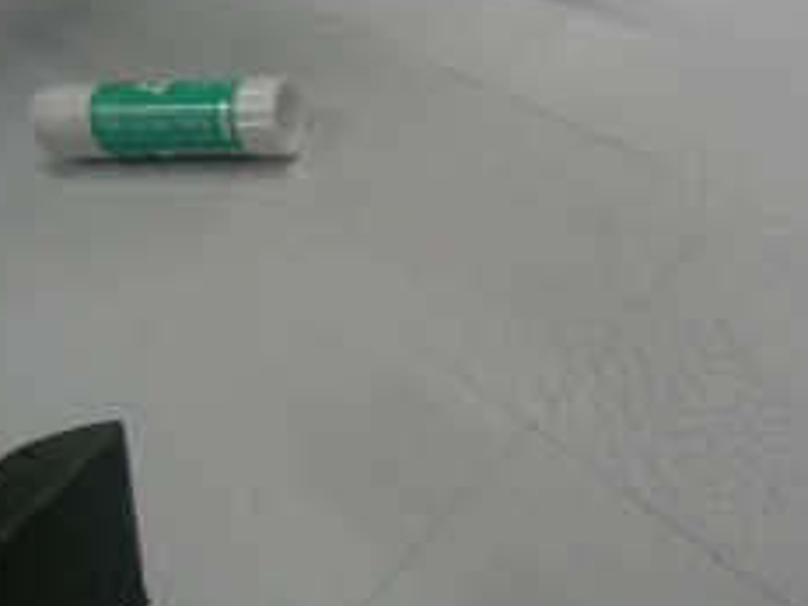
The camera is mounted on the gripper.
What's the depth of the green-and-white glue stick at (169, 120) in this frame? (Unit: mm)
Depth: 255 mm.

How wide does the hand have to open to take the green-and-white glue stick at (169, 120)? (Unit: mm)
I'd put it at 25 mm.

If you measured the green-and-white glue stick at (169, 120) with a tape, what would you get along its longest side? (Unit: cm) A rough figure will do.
I'd say 10 cm.

